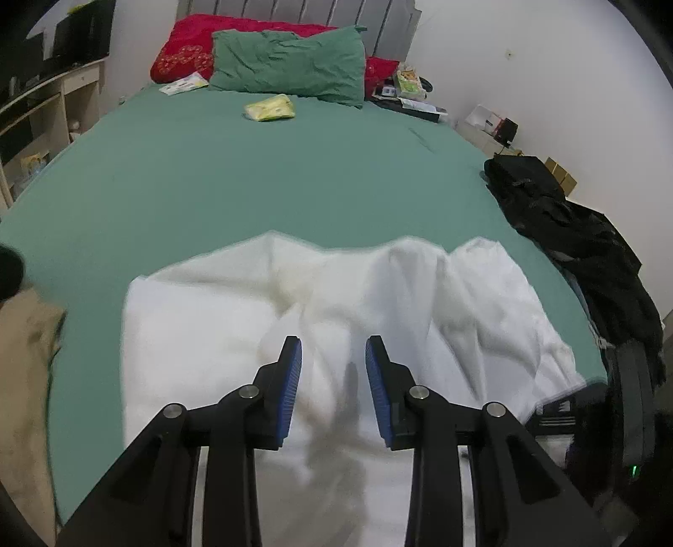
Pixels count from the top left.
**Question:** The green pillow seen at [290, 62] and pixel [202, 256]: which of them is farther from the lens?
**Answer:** The green pillow seen at [290, 62] is the farther one.

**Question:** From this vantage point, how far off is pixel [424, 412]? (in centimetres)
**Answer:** That's 6.8 cm.

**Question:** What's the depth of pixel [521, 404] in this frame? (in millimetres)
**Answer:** 179 mm.

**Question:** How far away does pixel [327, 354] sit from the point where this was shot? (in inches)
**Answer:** 6.3 in, roughly.

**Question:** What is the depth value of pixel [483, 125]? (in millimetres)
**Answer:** Looks like 1723 mm.

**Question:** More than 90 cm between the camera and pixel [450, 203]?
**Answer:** no

